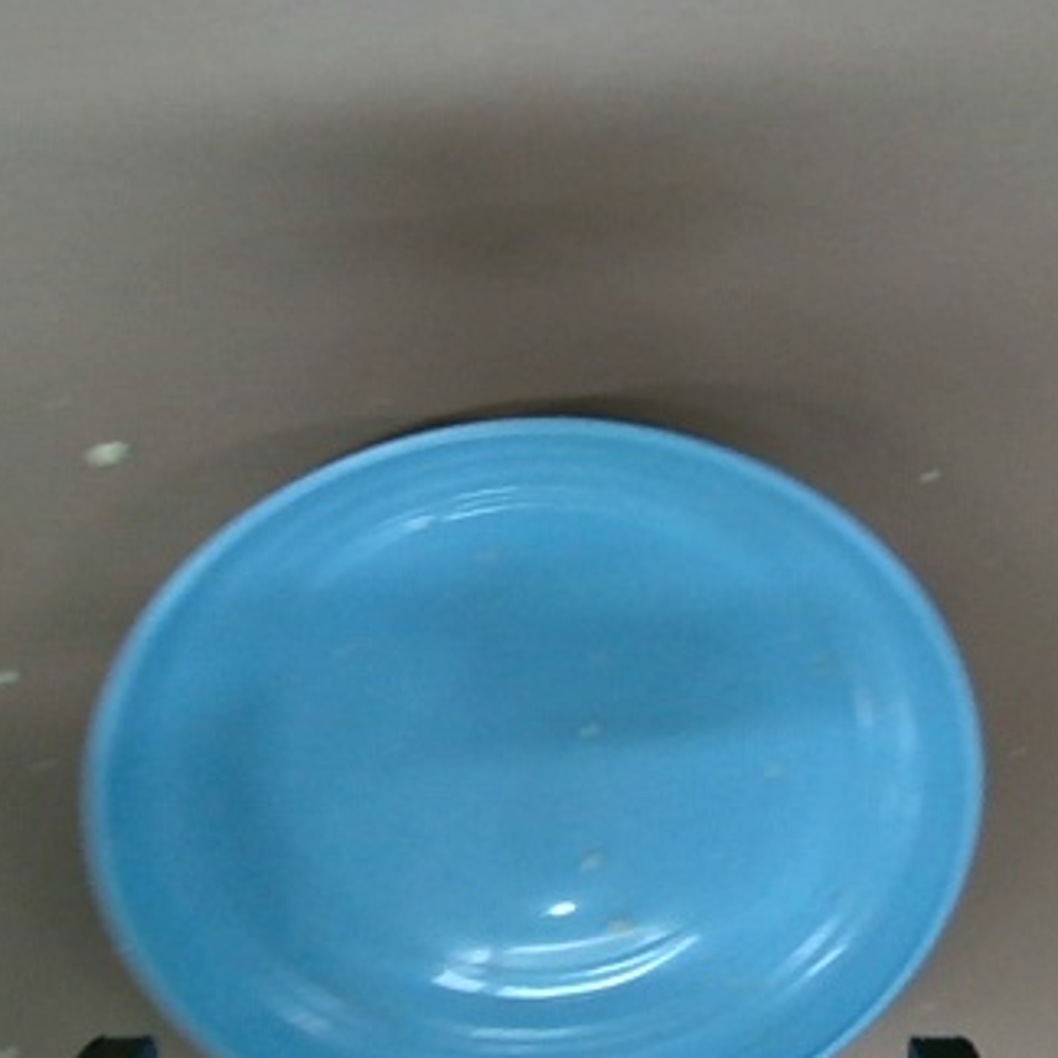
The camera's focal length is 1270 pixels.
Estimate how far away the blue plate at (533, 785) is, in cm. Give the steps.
Actual size ~ 19.9 cm
Opposite edges: (86, 788), (981, 788)
Size in the image = 981 - 86 = 895 px
Distance = focal length * actual size / size in the image = 1270 * 19.9 / 895 = 28.2 cm
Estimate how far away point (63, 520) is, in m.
0.273
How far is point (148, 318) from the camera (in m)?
0.257
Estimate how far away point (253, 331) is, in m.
0.260
